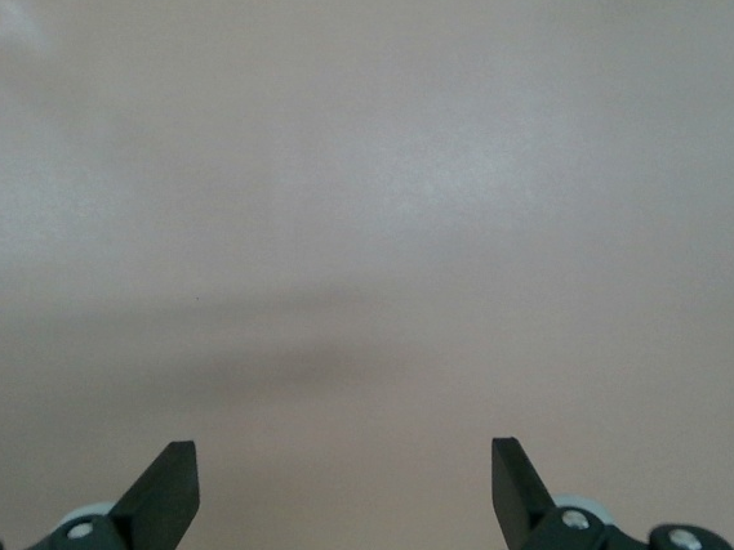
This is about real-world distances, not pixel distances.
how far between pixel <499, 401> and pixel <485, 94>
40.3 cm.
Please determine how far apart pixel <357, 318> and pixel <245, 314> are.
14.8 cm.
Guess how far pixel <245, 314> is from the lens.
66.4 cm.
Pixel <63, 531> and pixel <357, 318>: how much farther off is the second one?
55.3 cm.
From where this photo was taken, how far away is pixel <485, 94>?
62.5 cm.
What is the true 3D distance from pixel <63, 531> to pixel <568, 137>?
65.5 cm.
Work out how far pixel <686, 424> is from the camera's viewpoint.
66.6 cm.
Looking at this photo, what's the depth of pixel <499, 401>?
66.9 cm.
